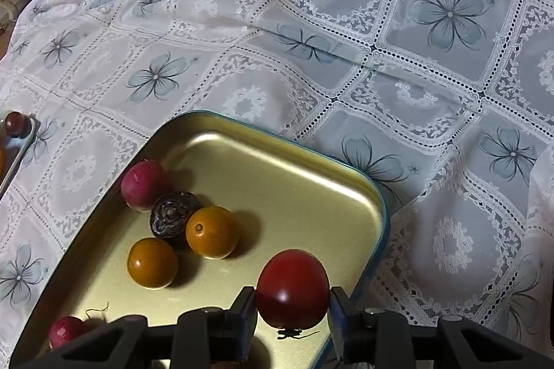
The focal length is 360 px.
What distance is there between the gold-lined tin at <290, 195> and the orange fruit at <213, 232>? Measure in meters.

0.065 meters

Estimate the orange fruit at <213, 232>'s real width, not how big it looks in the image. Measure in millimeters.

36 millimeters

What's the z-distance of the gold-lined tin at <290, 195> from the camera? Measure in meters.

0.261 meters

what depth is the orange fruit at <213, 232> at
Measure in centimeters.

22.7 centimeters

